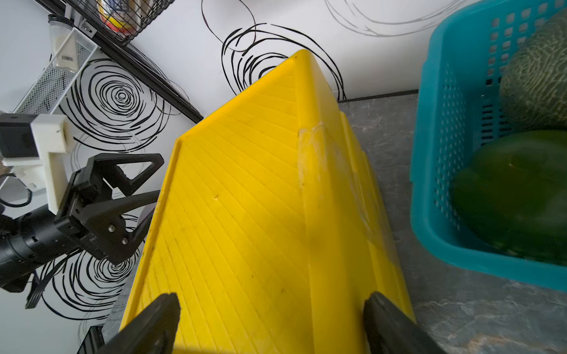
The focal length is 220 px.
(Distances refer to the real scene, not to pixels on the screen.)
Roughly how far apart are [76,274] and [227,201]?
30.28 inches

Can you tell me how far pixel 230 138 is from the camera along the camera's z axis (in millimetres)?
195

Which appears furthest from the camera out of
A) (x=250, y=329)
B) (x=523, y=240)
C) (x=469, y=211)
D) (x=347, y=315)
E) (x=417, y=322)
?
(x=417, y=322)

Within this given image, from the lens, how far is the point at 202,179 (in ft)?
0.638

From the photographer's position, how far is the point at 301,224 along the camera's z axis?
4.68 inches

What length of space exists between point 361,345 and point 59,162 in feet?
0.981

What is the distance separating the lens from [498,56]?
0.876 ft

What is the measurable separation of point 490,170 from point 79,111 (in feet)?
2.842

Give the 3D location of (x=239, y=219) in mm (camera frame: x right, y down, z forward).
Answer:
(-31, 28, 148)

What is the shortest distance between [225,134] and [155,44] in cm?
56.3

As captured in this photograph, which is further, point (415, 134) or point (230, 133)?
point (415, 134)

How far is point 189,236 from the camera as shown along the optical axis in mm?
172

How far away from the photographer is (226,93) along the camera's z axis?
636mm

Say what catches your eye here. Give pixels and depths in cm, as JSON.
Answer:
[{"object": "jar", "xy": [59, 40], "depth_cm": 46.9}]

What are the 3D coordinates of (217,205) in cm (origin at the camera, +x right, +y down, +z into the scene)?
(-5.2, 2.1, 16.7)

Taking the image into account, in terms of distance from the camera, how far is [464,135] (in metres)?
0.280

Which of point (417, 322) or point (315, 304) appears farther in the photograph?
point (417, 322)

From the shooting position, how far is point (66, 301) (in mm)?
589
